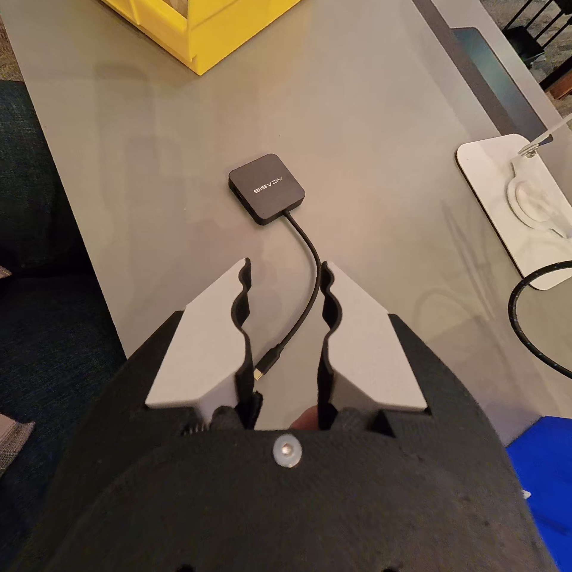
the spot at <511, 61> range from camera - 44.2 centimeters
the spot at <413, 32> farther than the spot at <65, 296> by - 15.4 centimeters
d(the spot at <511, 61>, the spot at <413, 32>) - 21.2 centimeters
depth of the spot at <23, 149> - 23.5 centimeters
